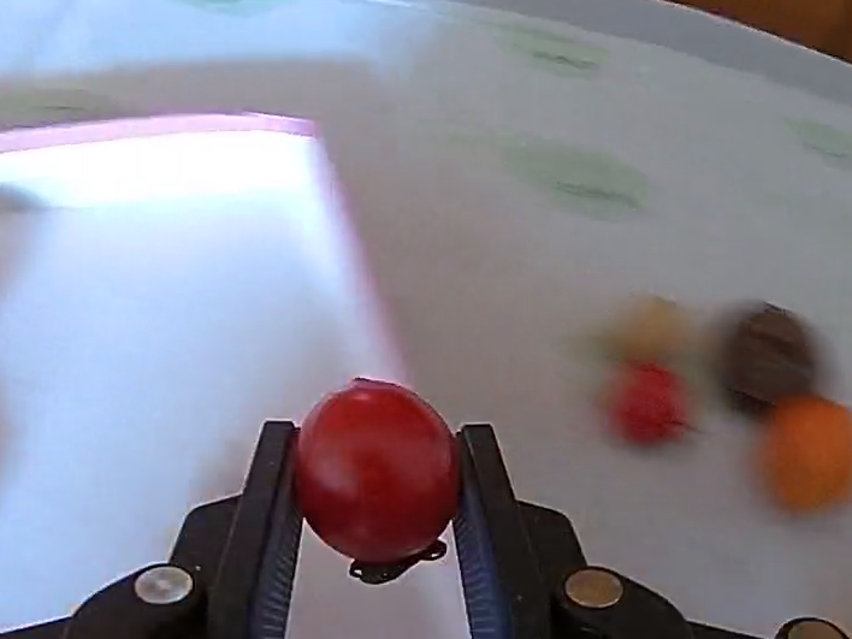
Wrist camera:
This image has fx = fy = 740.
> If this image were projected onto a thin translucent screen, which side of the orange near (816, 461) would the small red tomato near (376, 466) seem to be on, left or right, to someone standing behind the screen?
right
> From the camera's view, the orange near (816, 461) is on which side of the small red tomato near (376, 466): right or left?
right
